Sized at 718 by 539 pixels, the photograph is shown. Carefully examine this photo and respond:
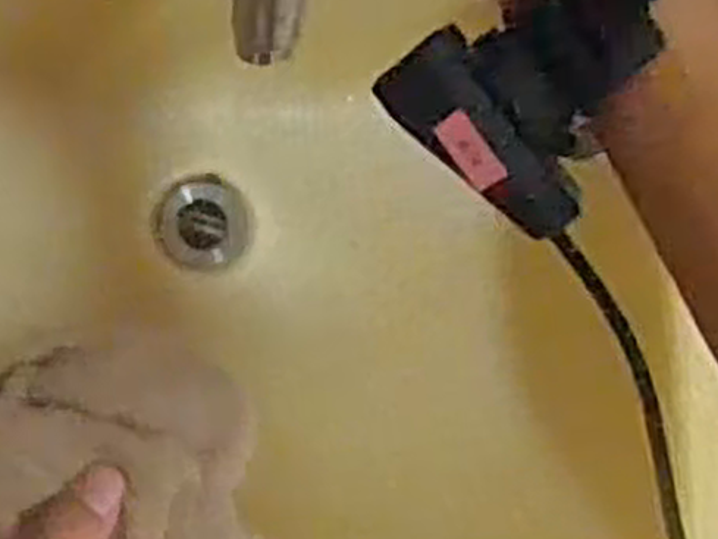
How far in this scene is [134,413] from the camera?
384 millimetres

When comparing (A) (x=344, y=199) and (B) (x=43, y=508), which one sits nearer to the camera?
(B) (x=43, y=508)

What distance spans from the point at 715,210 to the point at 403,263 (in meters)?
0.494

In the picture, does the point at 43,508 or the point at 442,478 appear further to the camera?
the point at 442,478

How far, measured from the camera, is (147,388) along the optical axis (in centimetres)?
39.0

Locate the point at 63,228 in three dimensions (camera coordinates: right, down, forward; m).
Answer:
(-0.199, -0.029, 0.775)

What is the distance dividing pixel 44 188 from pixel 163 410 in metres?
0.412

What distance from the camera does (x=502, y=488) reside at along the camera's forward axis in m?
0.828

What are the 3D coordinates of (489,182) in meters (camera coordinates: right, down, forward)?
(0.037, -0.025, 0.371)

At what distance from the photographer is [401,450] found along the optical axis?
837mm

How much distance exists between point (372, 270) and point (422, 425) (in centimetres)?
11.4

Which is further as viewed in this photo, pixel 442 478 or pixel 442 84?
pixel 442 478

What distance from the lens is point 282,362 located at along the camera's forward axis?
2.716 ft

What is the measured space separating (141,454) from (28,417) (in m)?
0.039

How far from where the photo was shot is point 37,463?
35.9cm

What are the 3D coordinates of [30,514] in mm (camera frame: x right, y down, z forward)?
(-102, 77, 352)

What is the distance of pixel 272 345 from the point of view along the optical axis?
0.825 m

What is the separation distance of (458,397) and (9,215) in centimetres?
32.9

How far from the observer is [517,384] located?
0.817 meters

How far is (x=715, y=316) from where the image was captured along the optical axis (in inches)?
13.31

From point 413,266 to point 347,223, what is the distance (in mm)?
53
